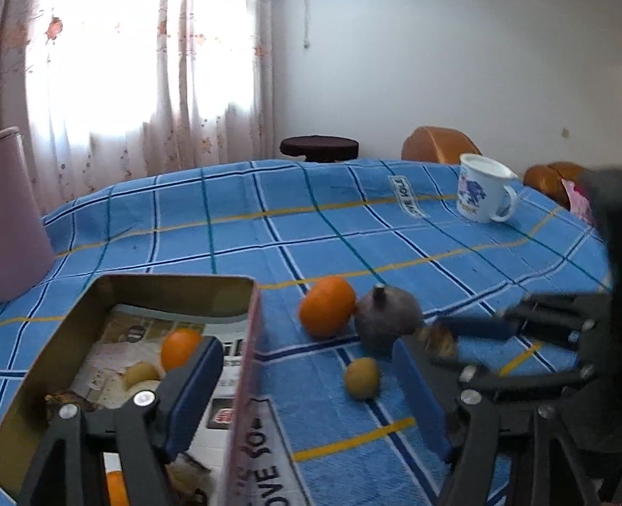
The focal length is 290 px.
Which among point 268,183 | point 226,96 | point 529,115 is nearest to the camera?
point 268,183

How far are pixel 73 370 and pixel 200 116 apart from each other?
64.90 inches

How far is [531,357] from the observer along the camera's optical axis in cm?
17.8

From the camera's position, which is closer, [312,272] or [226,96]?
[312,272]

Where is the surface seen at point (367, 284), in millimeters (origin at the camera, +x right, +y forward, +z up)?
(54, 271, -30)

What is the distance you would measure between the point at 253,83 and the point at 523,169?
2510mm

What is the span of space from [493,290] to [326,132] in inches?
95.28

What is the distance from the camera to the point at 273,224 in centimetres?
37.6

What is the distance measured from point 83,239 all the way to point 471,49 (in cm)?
284.9

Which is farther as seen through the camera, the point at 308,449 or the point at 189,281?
the point at 189,281

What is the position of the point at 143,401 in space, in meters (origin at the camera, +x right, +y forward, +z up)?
(-0.050, 0.066, -0.044)

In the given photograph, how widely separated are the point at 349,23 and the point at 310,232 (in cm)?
249.2

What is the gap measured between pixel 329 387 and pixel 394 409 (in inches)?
1.79

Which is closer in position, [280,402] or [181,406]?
[181,406]

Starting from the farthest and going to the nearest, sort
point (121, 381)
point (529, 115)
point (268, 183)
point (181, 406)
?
point (529, 115) → point (268, 183) → point (121, 381) → point (181, 406)

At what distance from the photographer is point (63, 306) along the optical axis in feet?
0.712

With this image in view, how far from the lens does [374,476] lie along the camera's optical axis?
0.117m

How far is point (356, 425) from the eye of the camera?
0.148m

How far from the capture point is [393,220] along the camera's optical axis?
1.313ft

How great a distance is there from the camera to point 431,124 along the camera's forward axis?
2.164 metres

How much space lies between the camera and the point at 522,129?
1.938 m

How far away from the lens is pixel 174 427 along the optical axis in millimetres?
62

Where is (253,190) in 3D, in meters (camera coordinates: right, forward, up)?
(-0.083, 0.404, 0.091)
